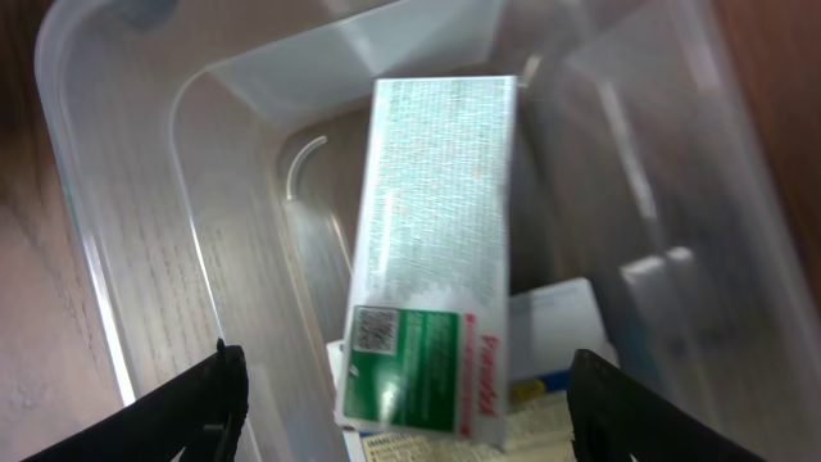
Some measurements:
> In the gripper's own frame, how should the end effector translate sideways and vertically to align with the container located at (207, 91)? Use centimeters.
Aligning the claw with the container located at (207, 91) in the gripper's own frame takes 9.0 cm to the left and 5.0 cm up.
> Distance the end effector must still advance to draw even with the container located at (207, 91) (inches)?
Around 4.8 in to go.
